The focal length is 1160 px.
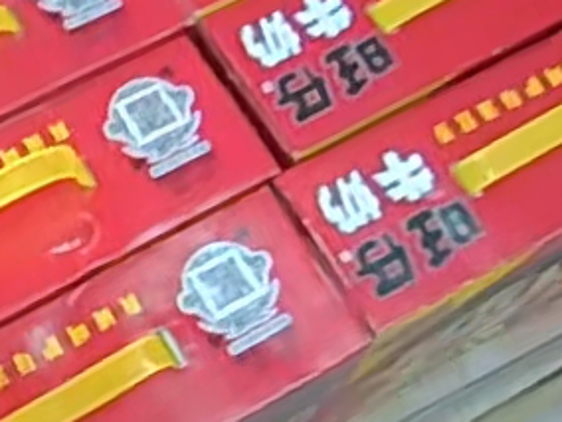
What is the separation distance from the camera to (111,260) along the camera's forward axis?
0.539m

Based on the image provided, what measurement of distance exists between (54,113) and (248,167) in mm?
99

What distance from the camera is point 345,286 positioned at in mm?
548

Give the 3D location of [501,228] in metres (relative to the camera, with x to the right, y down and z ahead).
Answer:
(0.106, 0.009, 0.578)

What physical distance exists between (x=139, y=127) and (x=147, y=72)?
32 millimetres

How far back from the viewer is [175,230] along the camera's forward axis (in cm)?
55.0

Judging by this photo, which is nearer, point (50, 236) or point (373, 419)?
point (50, 236)

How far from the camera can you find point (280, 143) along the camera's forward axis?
1.894ft

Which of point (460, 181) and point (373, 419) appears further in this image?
point (373, 419)

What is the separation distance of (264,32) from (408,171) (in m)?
0.103

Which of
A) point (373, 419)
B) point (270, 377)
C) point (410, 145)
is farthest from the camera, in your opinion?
point (373, 419)

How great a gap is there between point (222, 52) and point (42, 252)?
0.142 m

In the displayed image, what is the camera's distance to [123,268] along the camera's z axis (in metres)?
0.539

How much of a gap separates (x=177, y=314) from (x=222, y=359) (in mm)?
30

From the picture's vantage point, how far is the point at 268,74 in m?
0.591

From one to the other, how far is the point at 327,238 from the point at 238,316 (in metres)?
0.058

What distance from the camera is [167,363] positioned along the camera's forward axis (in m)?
0.520

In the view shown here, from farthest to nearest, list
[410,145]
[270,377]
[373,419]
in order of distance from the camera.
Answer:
[373,419]
[410,145]
[270,377]

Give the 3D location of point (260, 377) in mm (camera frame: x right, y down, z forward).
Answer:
(-9, 75, 526)

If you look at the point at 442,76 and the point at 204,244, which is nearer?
the point at 204,244

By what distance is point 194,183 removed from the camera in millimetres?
561

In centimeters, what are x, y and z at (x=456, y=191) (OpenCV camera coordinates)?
(8.4, -1.0, 58.1)

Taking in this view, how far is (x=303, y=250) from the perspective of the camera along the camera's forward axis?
1.814 ft
